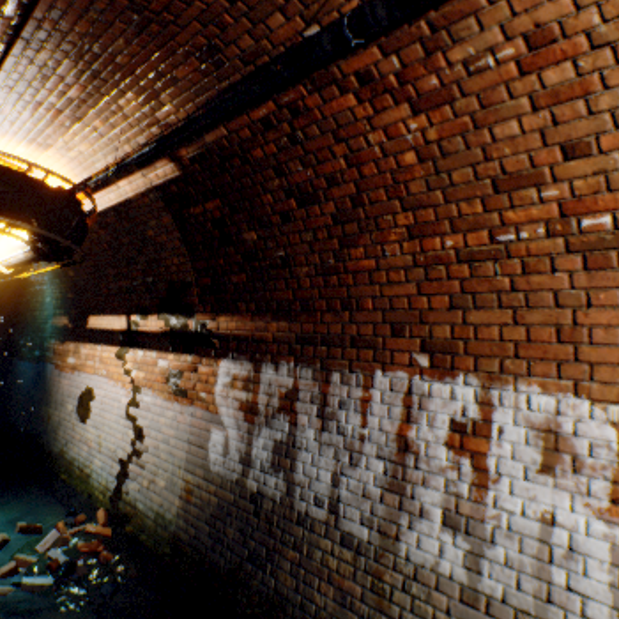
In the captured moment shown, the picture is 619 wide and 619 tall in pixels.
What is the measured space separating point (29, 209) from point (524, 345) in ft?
12.0

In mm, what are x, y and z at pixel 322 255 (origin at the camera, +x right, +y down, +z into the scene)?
(71, -420, 4455)

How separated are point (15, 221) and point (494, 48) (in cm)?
343

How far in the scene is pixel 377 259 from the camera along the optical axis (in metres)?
4.07

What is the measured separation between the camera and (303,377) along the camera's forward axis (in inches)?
186

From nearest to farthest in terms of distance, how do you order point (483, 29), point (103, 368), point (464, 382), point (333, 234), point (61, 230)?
point (483, 29) → point (464, 382) → point (333, 234) → point (61, 230) → point (103, 368)

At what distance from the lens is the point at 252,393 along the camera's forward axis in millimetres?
5196

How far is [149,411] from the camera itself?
664cm

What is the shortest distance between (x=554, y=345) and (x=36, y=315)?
10.9 metres

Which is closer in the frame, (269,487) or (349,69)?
(349,69)

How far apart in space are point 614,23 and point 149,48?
2635 mm

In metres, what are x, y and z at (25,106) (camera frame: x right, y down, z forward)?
(-2.57, -1.83, 4.70)

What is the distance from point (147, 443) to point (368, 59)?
16.1 feet

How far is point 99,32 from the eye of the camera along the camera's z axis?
3.51m

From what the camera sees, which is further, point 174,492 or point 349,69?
point 174,492

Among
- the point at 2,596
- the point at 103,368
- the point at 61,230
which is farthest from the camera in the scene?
the point at 103,368

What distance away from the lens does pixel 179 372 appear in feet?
20.4

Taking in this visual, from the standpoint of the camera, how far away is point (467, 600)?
3.43 m

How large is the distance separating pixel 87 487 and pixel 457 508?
579 centimetres

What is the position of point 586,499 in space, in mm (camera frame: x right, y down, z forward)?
(1308, 923, 3089)

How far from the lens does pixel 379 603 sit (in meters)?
3.83

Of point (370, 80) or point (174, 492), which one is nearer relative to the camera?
point (370, 80)

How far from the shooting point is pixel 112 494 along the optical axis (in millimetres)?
6895
